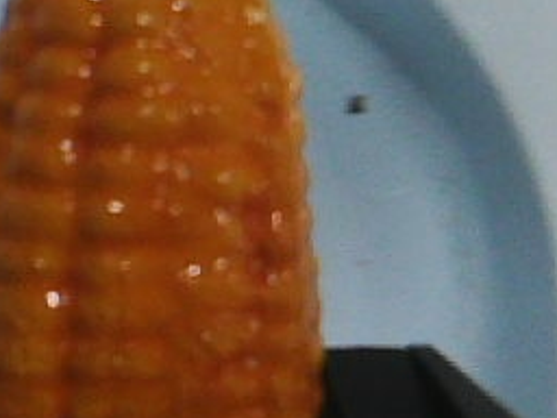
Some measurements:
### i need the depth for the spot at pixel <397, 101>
0.211 metres

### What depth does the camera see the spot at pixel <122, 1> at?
0.099 metres

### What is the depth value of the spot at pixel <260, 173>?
0.102 metres

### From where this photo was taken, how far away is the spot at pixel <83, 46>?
0.098 metres

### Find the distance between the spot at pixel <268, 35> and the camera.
0.107 metres

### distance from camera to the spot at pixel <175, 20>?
0.099 metres

